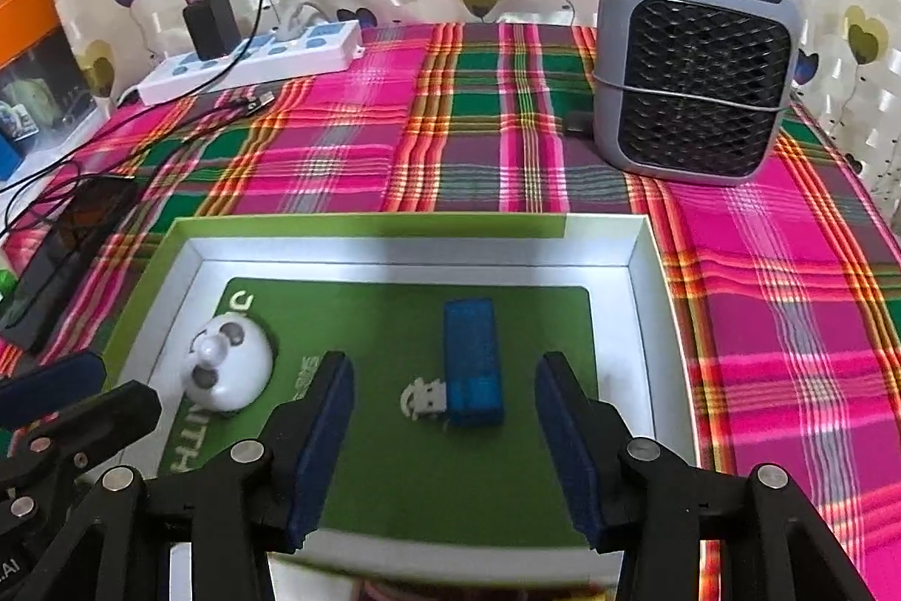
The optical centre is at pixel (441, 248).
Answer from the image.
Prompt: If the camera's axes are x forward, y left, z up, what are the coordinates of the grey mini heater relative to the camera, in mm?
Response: (183, -127, 102)

